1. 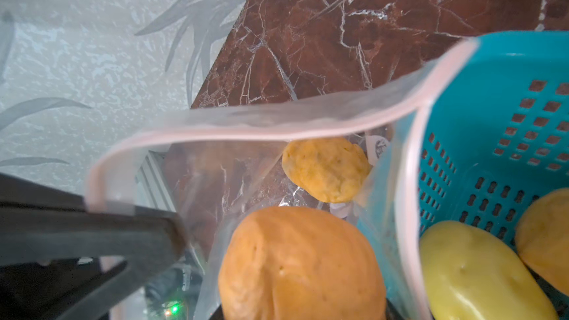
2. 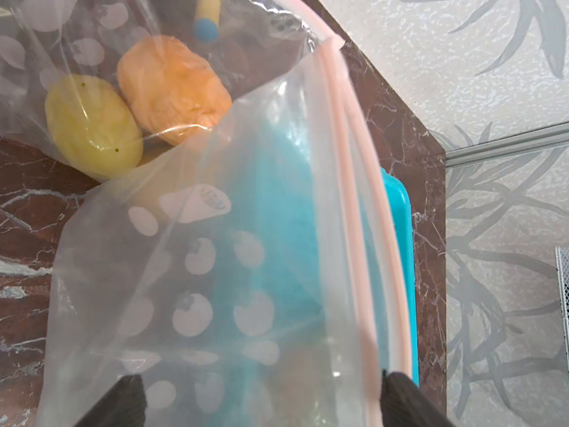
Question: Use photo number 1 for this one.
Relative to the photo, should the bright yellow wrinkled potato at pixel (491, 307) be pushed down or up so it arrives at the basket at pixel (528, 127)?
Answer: up

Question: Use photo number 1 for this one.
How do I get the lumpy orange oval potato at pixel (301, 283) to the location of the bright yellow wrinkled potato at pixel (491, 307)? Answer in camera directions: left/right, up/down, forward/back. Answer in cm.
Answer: right: 11.6, then down: 4.4, then forward: 6.9

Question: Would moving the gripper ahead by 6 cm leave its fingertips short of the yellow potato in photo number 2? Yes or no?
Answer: Yes

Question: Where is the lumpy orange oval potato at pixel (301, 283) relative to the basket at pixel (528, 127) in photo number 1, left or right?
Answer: left

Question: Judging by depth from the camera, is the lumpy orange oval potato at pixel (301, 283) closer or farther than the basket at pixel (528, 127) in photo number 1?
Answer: closer

